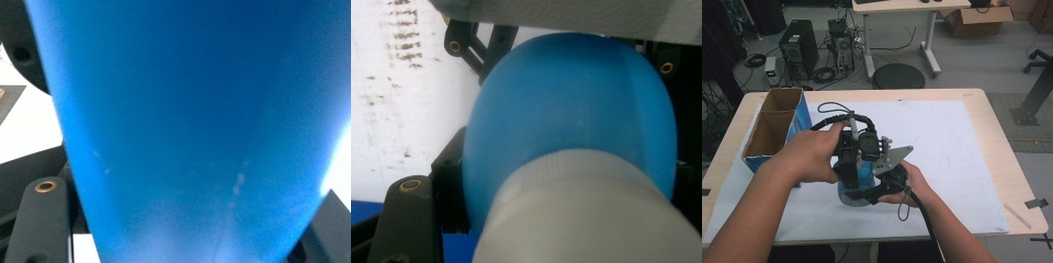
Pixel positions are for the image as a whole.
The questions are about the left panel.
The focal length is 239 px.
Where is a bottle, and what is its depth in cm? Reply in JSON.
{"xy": [194, 120], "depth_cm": 4.1}
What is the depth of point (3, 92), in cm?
152.0
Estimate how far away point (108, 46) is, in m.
0.036
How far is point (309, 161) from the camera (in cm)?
4.6
